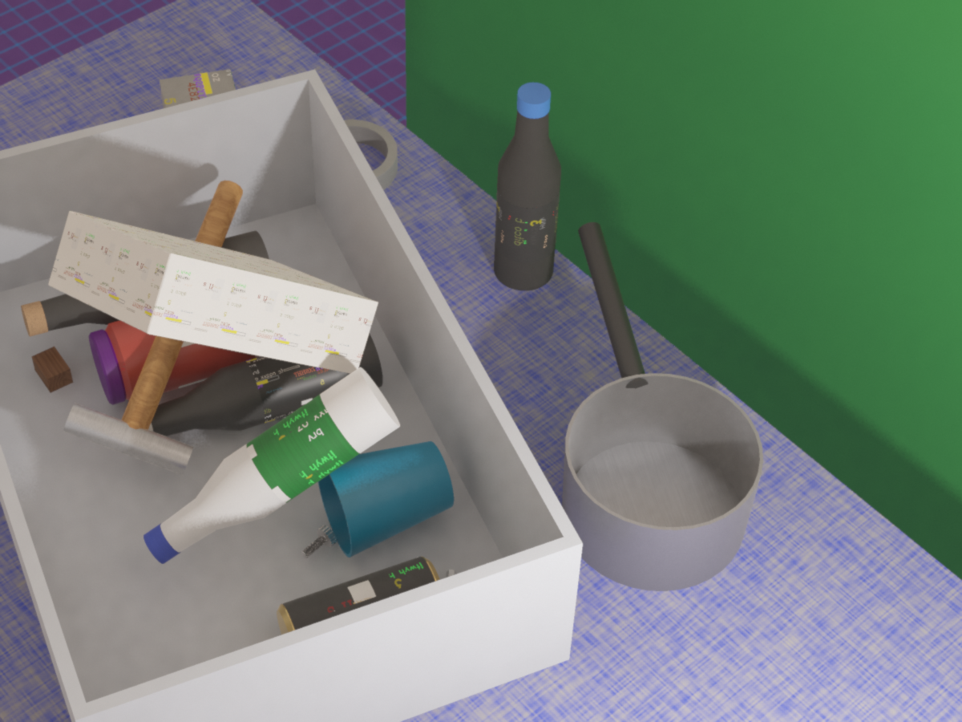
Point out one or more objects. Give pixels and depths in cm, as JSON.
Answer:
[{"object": "cup", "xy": [385, 494], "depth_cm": 155.1}]

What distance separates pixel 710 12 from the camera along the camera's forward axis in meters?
1.928

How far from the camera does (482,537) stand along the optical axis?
5.299ft

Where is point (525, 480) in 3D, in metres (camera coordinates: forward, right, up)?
(1.466, 0.036, -0.095)

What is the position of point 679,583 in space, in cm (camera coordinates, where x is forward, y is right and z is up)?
(158.0, 17.1, -19.2)

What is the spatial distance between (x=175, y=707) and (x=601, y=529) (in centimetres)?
40.2

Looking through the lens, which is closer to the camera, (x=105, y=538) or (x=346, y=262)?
(x=105, y=538)

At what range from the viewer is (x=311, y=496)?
1.639 meters

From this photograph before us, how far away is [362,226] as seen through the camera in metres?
1.724

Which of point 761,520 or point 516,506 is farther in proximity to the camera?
point 761,520

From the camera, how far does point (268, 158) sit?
5.933 feet

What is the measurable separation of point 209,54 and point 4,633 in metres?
0.759

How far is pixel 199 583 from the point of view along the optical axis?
1.576 m

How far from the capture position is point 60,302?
1692 millimetres

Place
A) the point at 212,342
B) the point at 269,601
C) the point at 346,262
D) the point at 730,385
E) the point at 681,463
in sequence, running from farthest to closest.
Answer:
the point at 730,385
the point at 346,262
the point at 681,463
the point at 269,601
the point at 212,342

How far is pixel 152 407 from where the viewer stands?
161.7 cm

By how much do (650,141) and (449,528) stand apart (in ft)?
2.253

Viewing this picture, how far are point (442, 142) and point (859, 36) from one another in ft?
2.770
